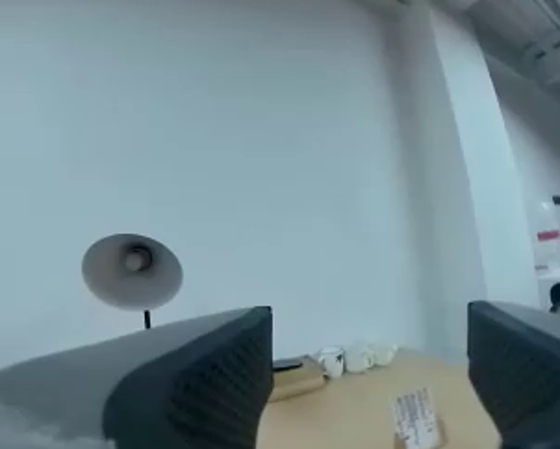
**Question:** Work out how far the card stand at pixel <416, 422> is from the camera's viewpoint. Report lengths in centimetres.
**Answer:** 55.0cm

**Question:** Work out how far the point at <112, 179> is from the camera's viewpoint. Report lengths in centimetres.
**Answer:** 83.8cm

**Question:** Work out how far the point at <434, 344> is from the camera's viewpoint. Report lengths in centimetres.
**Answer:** 115.2cm

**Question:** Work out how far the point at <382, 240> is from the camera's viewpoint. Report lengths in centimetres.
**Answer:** 111.4cm

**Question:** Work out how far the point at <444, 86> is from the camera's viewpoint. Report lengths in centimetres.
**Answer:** 106.8cm

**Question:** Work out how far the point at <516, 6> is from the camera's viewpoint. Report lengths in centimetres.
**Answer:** 125.1cm

